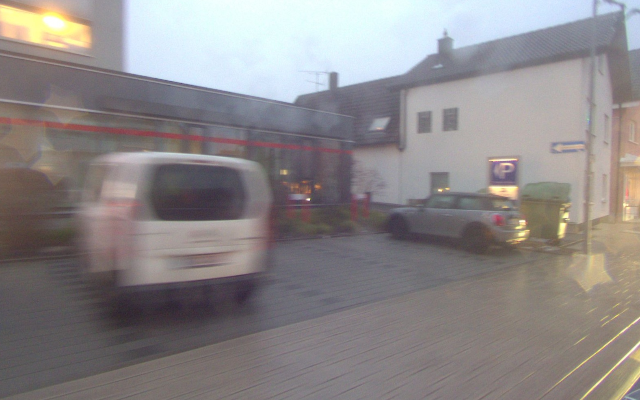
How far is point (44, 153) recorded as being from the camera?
10816 millimetres

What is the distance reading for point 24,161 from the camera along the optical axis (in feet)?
30.7

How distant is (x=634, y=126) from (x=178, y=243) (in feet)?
98.2

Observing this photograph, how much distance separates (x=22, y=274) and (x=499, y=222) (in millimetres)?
9310

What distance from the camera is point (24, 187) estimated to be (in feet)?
23.9

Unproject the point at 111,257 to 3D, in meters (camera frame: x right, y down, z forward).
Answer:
(-1.98, 0.53, 3.80)

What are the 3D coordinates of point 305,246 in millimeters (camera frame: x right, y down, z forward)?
(-335, 1051, 9395)

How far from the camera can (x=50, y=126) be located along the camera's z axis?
9.69m

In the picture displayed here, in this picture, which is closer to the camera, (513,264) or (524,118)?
(513,264)

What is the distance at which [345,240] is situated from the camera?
10765 mm

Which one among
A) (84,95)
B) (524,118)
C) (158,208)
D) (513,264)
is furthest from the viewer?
(524,118)

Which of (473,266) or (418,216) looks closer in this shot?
(473,266)

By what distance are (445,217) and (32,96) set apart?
34.3 ft

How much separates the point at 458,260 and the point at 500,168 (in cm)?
457

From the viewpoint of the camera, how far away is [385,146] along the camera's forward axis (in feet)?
67.0

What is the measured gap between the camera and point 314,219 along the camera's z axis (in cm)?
1304

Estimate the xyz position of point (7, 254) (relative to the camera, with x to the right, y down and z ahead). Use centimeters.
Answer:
(-535, 90, 684)

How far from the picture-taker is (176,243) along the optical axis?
4.10m

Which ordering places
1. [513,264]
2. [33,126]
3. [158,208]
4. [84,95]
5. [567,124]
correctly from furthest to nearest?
[567,124], [84,95], [33,126], [513,264], [158,208]

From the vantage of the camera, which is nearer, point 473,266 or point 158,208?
point 158,208

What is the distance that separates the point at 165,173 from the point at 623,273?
27.1ft

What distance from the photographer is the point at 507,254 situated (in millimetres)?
9476

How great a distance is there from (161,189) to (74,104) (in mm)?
7865
